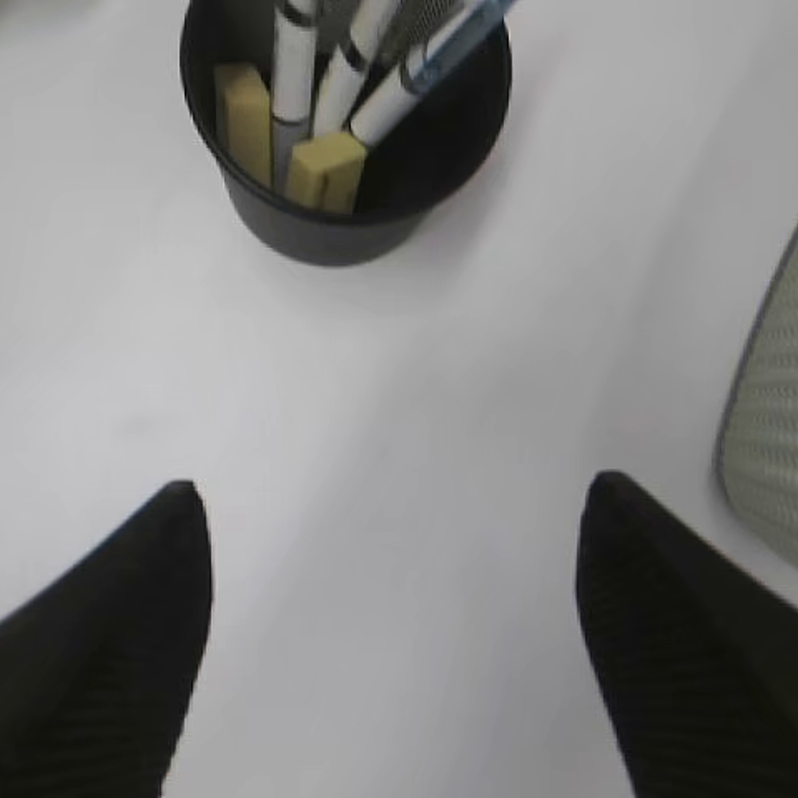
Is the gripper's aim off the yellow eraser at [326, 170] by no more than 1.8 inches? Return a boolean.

true

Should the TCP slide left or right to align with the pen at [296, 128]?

left

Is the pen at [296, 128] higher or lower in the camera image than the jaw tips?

higher

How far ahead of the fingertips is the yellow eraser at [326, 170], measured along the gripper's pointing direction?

~15.1 centimetres

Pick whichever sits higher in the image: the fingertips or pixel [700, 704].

the fingertips

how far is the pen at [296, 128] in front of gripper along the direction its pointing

~15.4 centimetres

